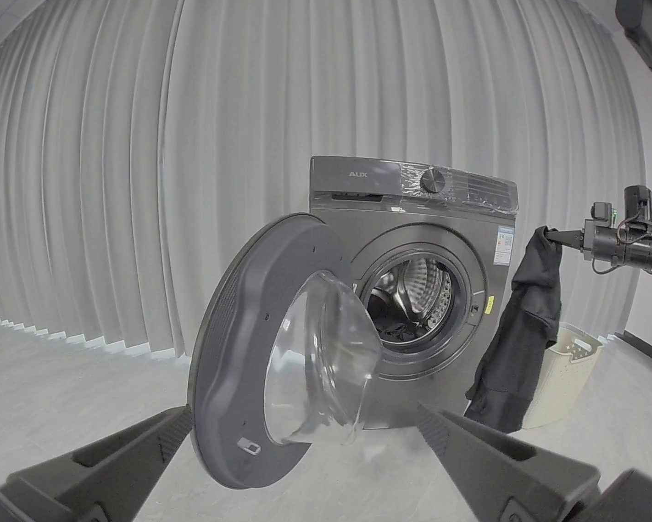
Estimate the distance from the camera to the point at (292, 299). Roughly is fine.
roughly 29 cm
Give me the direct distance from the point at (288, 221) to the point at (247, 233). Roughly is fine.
roughly 70 cm
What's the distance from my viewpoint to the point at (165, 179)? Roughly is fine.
roughly 88 cm
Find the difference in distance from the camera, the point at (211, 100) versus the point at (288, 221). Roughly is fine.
roughly 53 cm
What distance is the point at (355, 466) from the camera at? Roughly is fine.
roughly 57 cm
